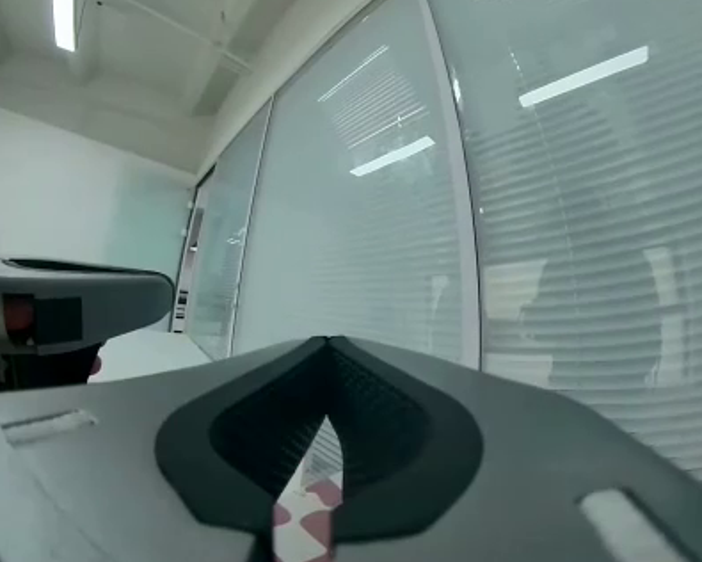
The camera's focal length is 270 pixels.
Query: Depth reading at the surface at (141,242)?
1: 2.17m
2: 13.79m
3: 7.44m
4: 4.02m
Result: 1
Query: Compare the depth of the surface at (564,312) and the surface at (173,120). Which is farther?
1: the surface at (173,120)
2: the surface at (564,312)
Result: 1
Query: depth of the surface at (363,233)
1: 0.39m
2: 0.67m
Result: 2
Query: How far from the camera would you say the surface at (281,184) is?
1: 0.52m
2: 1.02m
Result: 2
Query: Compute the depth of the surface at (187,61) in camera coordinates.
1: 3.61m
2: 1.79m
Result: 2
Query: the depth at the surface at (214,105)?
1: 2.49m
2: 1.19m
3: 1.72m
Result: 1
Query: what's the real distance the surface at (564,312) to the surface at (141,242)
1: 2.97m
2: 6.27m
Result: 1
